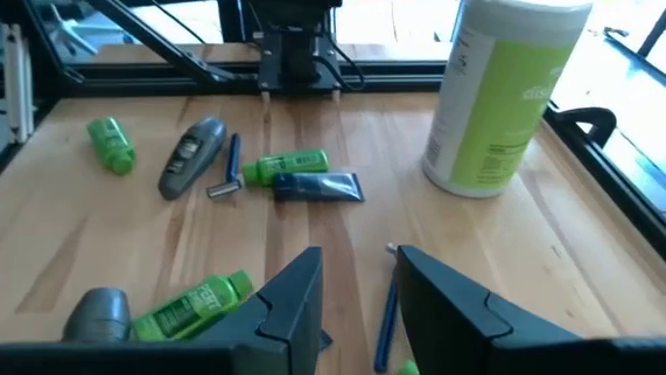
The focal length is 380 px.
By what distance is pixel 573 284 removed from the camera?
35.9 centimetres

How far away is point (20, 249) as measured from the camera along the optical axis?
0.358m

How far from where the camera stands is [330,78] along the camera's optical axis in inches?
22.40

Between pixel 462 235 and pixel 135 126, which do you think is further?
pixel 135 126

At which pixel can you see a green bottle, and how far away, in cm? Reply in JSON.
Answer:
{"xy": [187, 308], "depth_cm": 29.8}

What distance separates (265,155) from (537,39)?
31.2cm

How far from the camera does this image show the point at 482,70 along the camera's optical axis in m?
0.338

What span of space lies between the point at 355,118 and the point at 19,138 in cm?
43.8

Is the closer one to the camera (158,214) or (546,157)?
(158,214)

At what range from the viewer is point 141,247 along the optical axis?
1.204ft

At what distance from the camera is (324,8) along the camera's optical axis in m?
0.488

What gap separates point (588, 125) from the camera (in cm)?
53.2

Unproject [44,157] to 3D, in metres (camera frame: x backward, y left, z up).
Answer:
(-0.454, 0.353, 0.037)

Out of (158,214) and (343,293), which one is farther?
(158,214)

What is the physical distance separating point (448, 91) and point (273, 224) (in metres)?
0.225

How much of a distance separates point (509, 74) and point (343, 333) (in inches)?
10.41

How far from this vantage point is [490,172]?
406 millimetres

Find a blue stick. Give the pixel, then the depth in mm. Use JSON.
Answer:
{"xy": [386, 323], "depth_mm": 318}

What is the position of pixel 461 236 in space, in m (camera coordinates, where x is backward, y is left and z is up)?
(-0.395, -0.134, -0.051)
